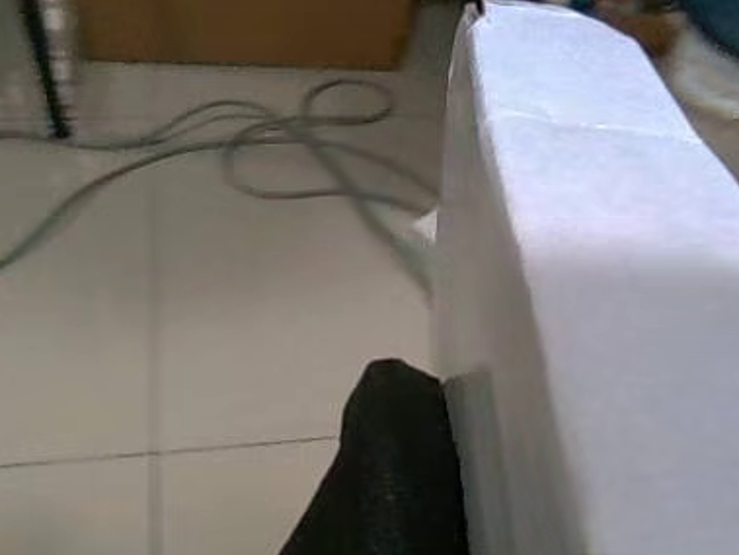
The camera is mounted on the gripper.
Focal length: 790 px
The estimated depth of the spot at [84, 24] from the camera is 45 in.
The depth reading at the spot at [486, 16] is 4 in.
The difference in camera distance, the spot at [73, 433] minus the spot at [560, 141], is 29 in.
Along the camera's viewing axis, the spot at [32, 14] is 37 in out.
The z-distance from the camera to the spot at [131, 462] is 31 in.
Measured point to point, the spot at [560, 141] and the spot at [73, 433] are 32 in apart.
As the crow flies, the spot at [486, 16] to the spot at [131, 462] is 31 in.
